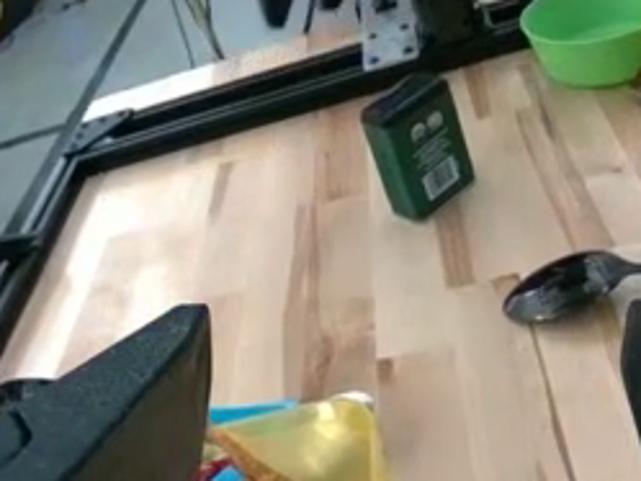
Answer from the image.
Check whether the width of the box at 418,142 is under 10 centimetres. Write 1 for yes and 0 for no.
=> 1
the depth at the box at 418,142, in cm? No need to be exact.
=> 54
